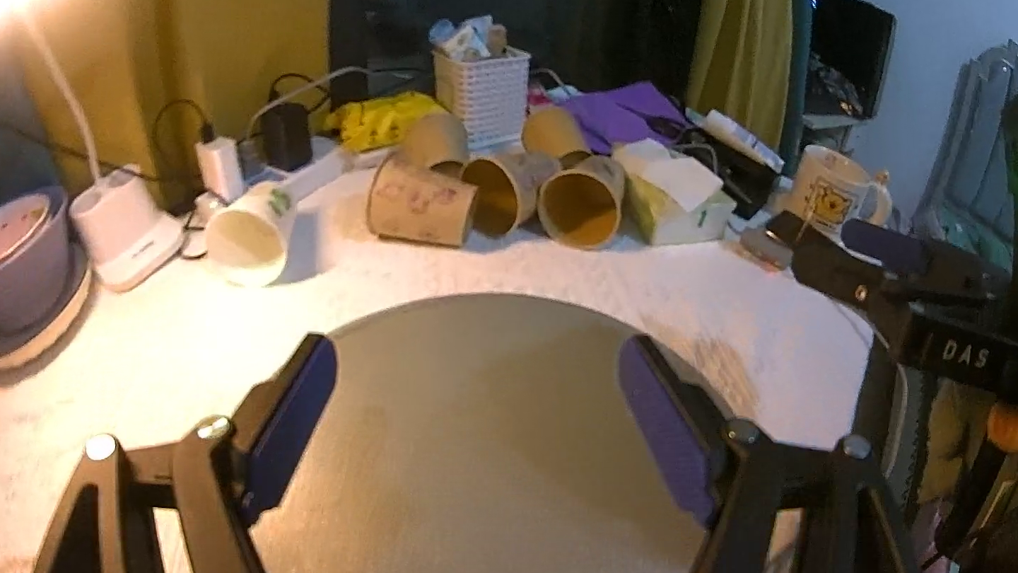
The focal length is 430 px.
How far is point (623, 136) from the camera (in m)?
0.521
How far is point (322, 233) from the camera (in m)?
0.389
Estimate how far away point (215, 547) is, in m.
0.044
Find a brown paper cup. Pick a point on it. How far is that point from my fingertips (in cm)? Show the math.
Where the fingertips would meet: at (472, 340), depth ~ 13.1 cm
Brown paper cup: at (581, 201), depth ~ 37.8 cm
Ahead = object depth - fingertip depth = 37.8 - 13.1 = 24.7 cm
Right of the fingertips ~ 9.7 cm
Down from the fingertips ~ -5.9 cm
Straight-line distance = sqrt(ahead**2 + right**2 + down**2) = sqrt(24.7**2 + 9.7**2 + (-5.9)**2) = 27.2 cm
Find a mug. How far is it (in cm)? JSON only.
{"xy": [832, 184], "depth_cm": 35.3}
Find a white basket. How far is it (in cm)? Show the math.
Location: (486, 95)
Edges: (439, 101), (527, 95)
Size in the image = sqrt((527 - 439)**2 + (101 - 95)**2) = 88 px
Physical size ~ 11.4 cm
Distance from the camera = focal length * physical size / size in the image = 430 * 11.4 / 88 = 55.7 cm
